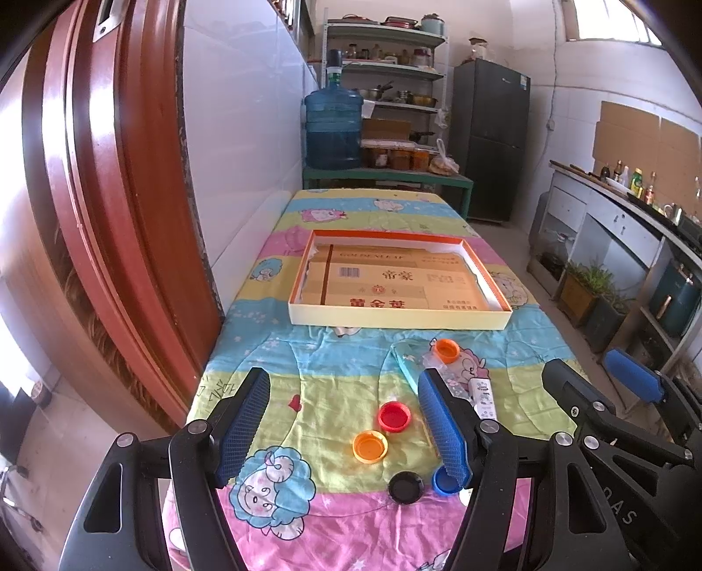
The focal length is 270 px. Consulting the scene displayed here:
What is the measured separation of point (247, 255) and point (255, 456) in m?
0.332

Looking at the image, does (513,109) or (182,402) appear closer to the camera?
(182,402)

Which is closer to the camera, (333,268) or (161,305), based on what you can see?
(161,305)

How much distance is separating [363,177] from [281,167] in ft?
1.853

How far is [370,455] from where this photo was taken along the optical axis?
0.697ft

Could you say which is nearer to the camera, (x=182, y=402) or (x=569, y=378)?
(x=569, y=378)

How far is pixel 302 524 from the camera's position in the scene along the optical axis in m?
0.158

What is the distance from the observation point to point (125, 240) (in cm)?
17.5

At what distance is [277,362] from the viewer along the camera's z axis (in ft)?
0.966

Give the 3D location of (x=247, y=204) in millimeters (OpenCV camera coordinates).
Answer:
(-170, -167, 426)

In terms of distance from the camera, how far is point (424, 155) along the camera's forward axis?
1.149 metres

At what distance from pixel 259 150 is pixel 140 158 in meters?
0.353

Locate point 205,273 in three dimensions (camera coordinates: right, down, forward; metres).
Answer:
(-0.168, -0.033, 0.294)

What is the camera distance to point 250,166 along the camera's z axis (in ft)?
1.386

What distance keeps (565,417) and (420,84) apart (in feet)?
8.810

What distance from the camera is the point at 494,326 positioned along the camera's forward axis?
13.27 inches

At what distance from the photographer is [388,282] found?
1.360 feet

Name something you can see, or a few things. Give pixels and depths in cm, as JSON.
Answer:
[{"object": "orange cap", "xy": [370, 446], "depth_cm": 22.0}, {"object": "red cap", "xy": [394, 416], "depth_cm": 24.3}, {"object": "blue cap", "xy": [441, 480], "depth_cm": 18.6}, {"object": "black cap", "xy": [406, 486], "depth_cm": 18.2}]
